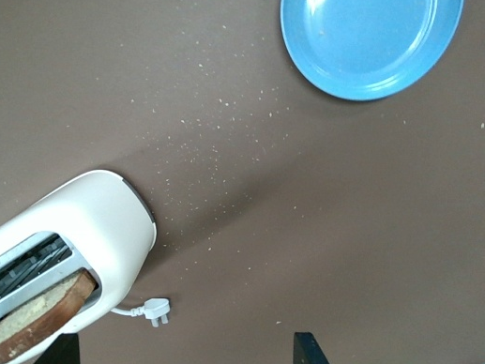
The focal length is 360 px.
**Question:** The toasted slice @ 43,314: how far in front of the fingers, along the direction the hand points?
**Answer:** 13.2 cm.

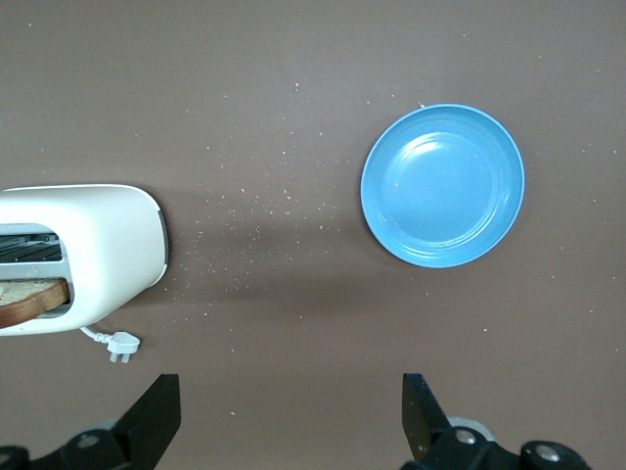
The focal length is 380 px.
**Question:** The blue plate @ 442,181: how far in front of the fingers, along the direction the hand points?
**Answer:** 32.2 cm.

